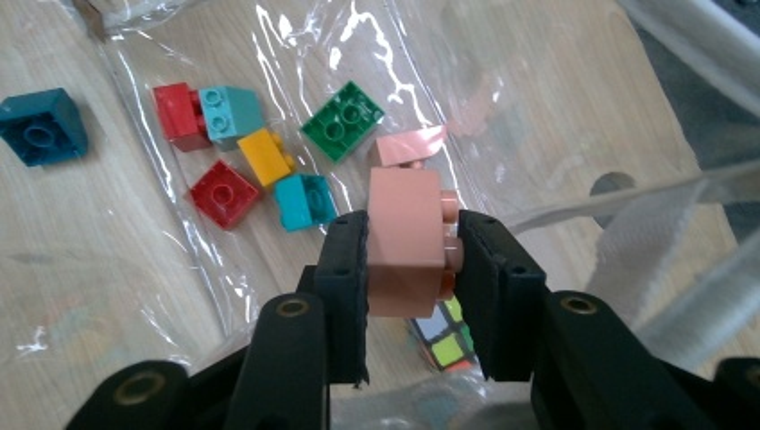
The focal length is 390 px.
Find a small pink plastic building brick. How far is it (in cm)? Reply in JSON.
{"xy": [414, 257], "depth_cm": 9.5}
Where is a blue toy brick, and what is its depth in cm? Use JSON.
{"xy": [43, 133], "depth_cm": 22.9}
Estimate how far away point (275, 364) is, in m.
0.056
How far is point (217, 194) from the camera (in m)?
0.239
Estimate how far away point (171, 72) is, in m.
0.257
